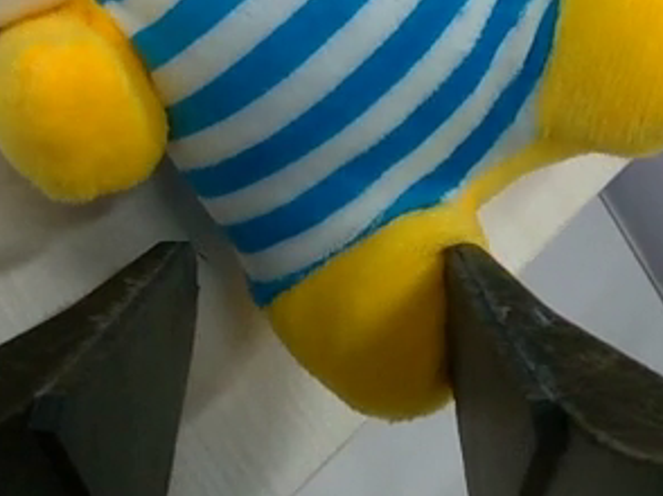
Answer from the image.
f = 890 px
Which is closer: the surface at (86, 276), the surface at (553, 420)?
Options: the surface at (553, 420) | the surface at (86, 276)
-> the surface at (553, 420)
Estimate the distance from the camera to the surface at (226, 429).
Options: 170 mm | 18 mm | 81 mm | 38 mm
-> 170 mm
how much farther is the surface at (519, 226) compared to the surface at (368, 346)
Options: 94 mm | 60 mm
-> 94 mm
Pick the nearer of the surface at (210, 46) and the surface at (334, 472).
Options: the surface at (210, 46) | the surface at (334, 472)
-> the surface at (210, 46)
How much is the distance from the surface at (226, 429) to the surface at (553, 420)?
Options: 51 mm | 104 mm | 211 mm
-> 104 mm
